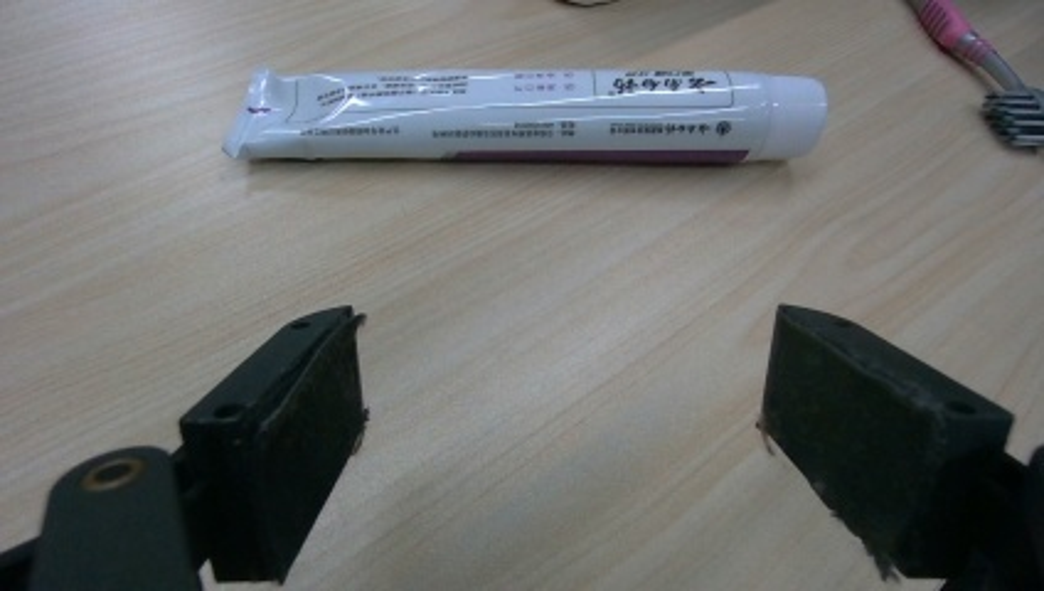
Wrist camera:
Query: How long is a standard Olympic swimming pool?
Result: 50 metres
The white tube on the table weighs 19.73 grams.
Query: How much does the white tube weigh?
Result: 19.73 grams
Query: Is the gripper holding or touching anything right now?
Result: No, the gripper's jaws are open with nothing between them.
Query: What is the real-world size of the white toothpaste tube near column 518, row 114 at its longest, in mm?
Result: 199 millimetres
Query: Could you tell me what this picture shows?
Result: A dark gripper with open jaws faces a white tube lying on a light wood-grain table, with part of a pink-handled brush at the upper right.
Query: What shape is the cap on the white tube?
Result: The cap is roughly cylindrical.
